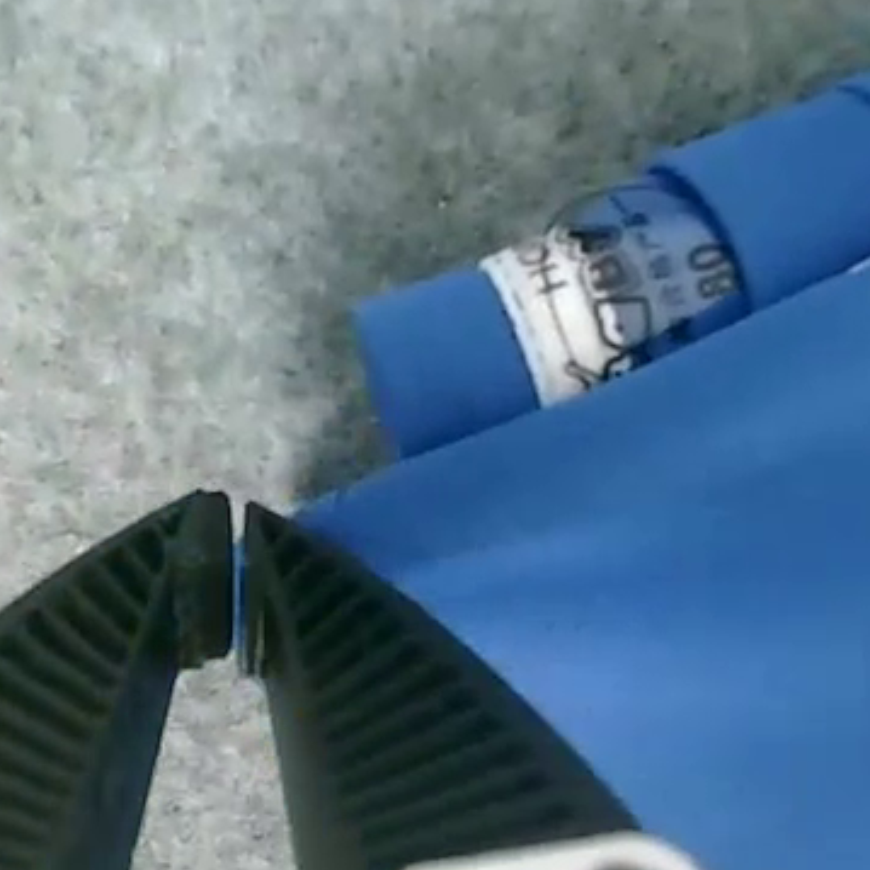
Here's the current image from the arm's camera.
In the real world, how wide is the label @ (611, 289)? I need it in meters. 0.025
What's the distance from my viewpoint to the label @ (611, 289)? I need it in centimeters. 12.4
